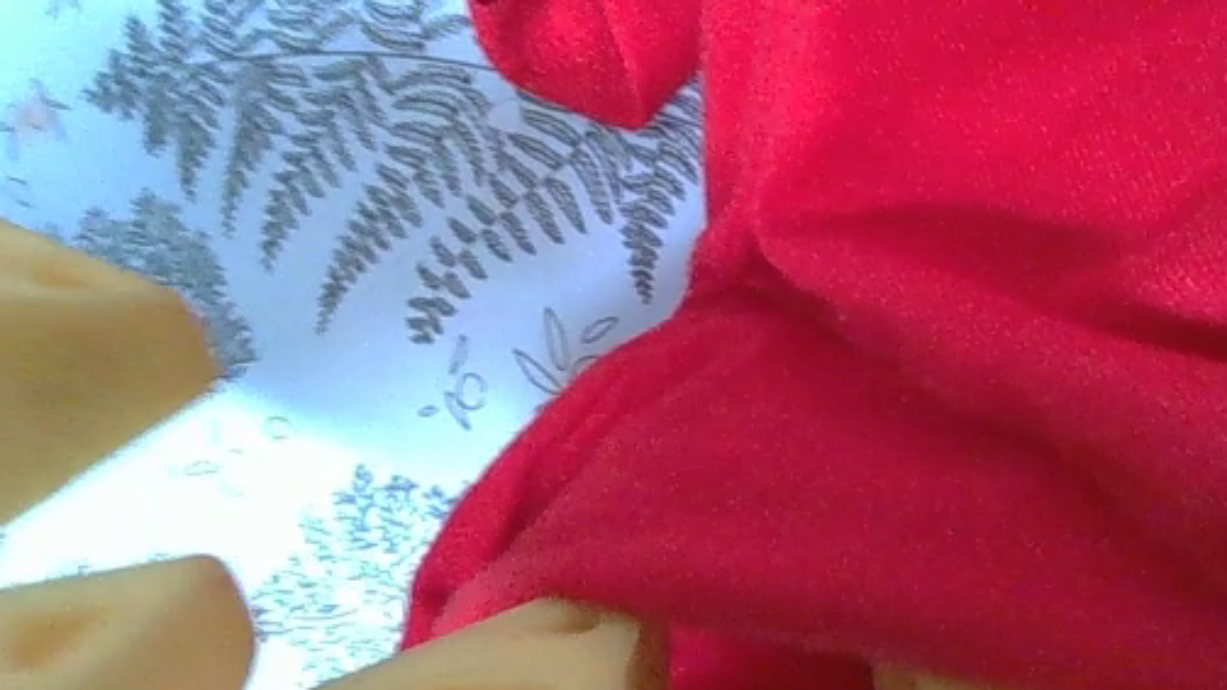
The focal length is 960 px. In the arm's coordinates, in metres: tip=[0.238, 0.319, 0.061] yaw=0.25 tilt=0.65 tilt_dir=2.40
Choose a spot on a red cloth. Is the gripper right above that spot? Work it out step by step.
Red cloth: at (1089, 371)
Where the gripper would land: (770, 610)
Offset right in the image ≈ 0.031 m
Offset up in the image ≈ 0.023 m
Image right, in the arm's axes = (cos(yaw), sin(yaw)) = (cos(0.25), sin(0.25)) = (0.969, 0.247)
Image up, in the arm's axes = (-sin(yaw), cos(yaw)) = (-0.247, 0.969)
Move = offset right · image right + offset up · image up = 0.031 · (0.969, 0.247) + 0.023 · (-0.247, 0.969) = (0.024, 0.030) m
Goal = tip + move = (0.238, 0.319) + (0.024, 0.030) = (0.262, 0.349) m
Length of the move = √(0.024² + 0.030²) = 0.038 m
Lined up (within 0.02 m)? 0.038 ≥ 0.02, so no
